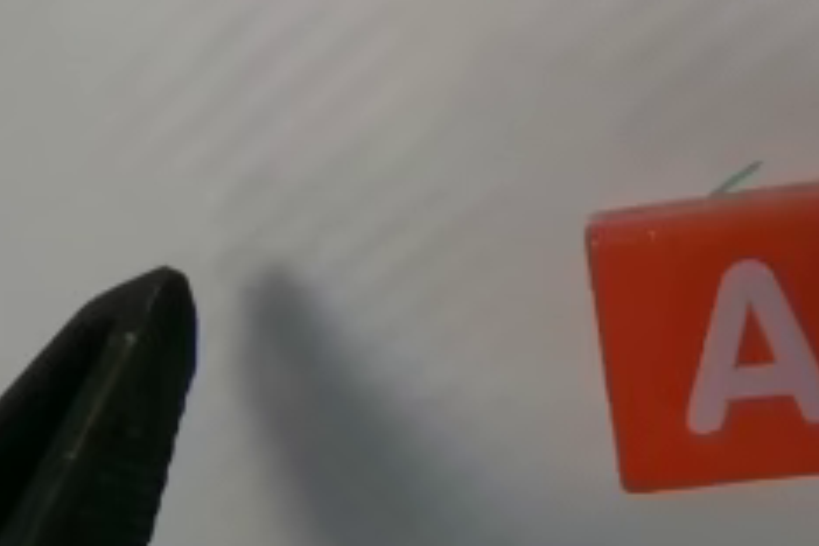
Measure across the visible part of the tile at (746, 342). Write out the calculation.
Physical span ≈ 3.0 cm
Endpoints: (731, 196), (761, 478)
Span in the image = √((761 - 731)² + (478 - 196)²) = 284 px
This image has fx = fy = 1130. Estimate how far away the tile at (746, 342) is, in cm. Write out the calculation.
Distance from the camera = focal length · physical span / span in the image = 1130 · 3.0 / 284 = 11.9 cm
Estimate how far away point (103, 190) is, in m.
0.136
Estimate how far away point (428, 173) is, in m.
0.131
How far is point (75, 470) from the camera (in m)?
0.091
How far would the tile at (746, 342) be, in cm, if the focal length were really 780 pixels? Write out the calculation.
Distance from the camera = focal length · physical span / span in the image = 780 · 3.0 / 284 = 8.2 cm
